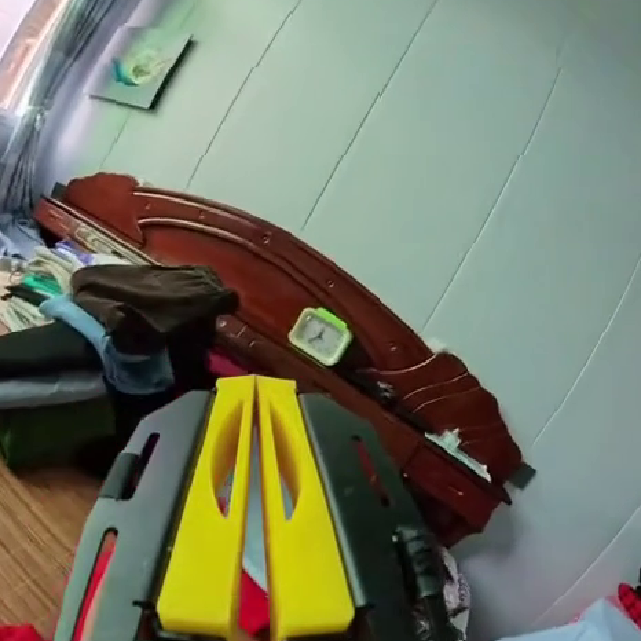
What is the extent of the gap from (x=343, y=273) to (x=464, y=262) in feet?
1.385

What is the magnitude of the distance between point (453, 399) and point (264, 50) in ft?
5.258

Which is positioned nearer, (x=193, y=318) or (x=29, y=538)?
(x=29, y=538)

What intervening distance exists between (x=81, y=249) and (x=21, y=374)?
3.487 feet

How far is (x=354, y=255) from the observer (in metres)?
1.412

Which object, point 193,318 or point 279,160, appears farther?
point 279,160

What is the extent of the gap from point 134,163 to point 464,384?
1.686 meters

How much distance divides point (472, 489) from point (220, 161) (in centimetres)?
153.5

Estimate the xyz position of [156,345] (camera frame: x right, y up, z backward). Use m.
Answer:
(-0.346, -0.047, -0.774)

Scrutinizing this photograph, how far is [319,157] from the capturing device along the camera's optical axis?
1445mm

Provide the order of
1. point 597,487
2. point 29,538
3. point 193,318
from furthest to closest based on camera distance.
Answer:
point 597,487 > point 193,318 > point 29,538

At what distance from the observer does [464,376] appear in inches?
50.04

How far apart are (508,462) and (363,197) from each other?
1054 mm

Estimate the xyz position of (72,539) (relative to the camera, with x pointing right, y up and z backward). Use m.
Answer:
(-0.414, -0.362, -0.494)

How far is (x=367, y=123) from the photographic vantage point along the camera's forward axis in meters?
1.400

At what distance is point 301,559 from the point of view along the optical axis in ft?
0.216

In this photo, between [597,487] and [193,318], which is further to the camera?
[597,487]

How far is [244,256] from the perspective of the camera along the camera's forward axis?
1.418m

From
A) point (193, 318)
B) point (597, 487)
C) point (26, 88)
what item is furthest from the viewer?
point (26, 88)

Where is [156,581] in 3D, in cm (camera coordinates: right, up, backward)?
(-2.8, -4.6, -5.5)

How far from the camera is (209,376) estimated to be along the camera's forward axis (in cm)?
95.3

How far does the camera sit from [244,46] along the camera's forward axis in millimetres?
1529

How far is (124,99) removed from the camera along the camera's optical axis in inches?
64.46
